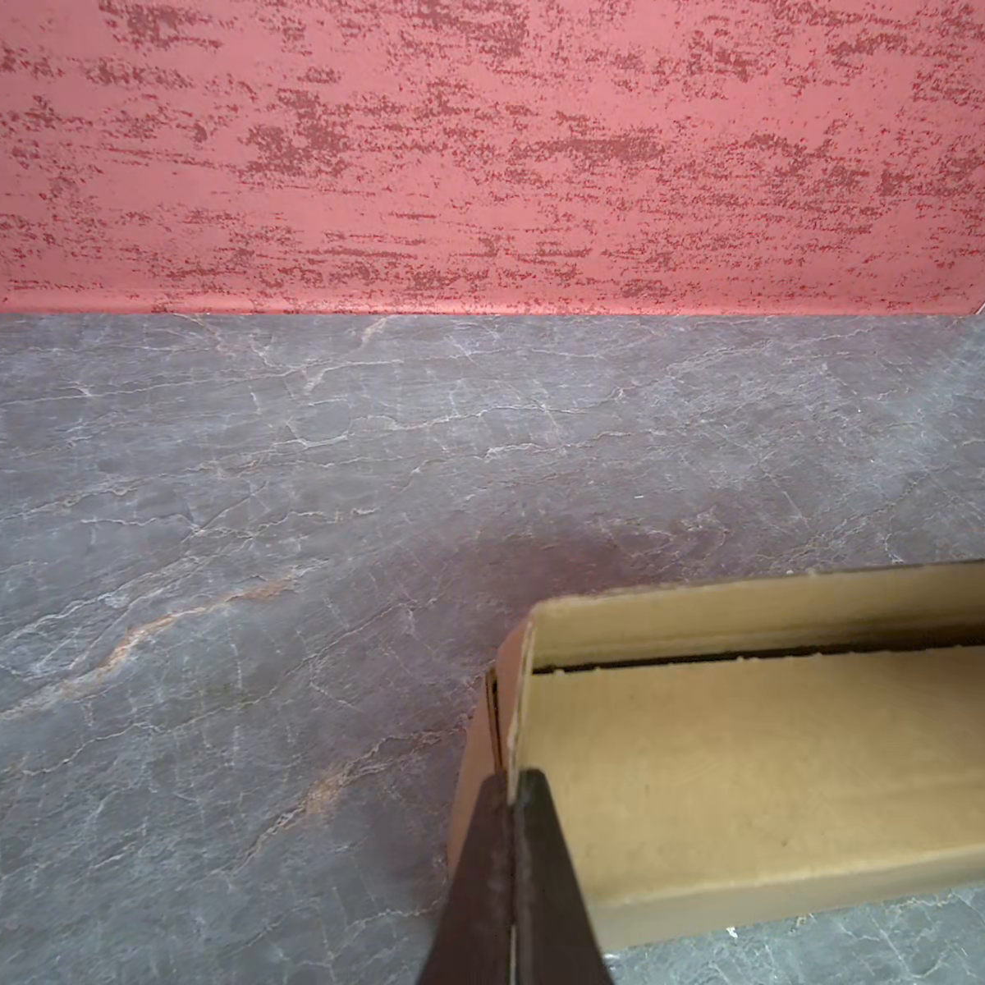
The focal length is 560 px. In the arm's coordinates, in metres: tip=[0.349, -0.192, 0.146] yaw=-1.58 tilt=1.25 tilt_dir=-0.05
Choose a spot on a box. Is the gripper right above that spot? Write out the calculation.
Box: pixel (800, 744)
Going straight down, the gripper lands at: (455, 947)
Gap right in the picture ≈ 0.057 m
Gap up in the picture ≈ 0.012 m
Picture right, in the arm's axes = (cos(yaw), sin(yaw)) = (cos(-1.58), sin(-1.58)) = (-0.009, -1.000)
Picture up, in the arm's axes = (-sin(yaw), cos(yaw)) = (1.000, -0.009)
Move = gap right × picture right + gap up × picture up = 0.057 × (-0.009, -1.000) + 0.012 × (1.000, -0.009) = (0.011, -0.057) m
New position = tip + move = (0.349, -0.192) + (0.011, -0.057) = (0.360, -0.249) m
Length of the move = √(0.011² + (-0.057)²) = 0.058 m
Lined up (within 0.02 m)? 0.058 ≥ 0.02, so no
